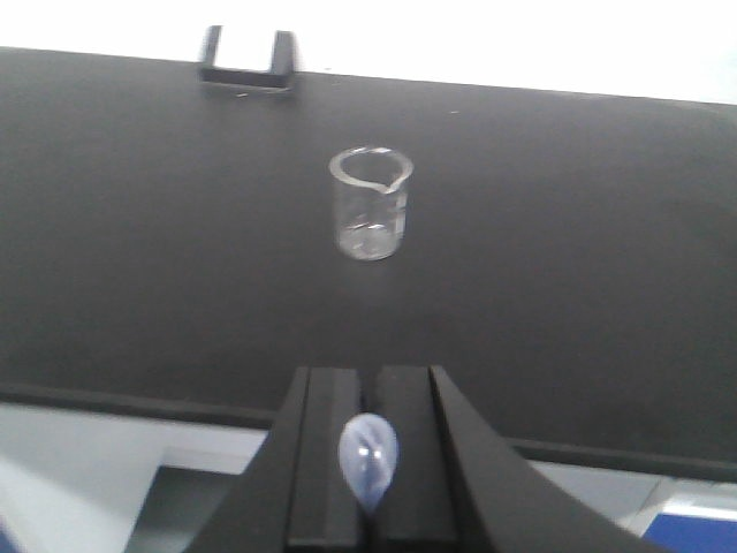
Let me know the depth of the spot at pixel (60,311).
Roughly 19.2 in.
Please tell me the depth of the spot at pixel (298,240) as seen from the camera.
That's 23.0 in.
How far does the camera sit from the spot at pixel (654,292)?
Roughly 21.4 in from the viewpoint.
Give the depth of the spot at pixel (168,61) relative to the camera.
Around 38.4 in.
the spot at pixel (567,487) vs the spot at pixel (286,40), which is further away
The spot at pixel (286,40).
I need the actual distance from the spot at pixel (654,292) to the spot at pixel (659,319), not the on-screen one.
I get 1.6 in.
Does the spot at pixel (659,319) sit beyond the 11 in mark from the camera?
yes
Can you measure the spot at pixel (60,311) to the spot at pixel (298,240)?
About 8.8 in.
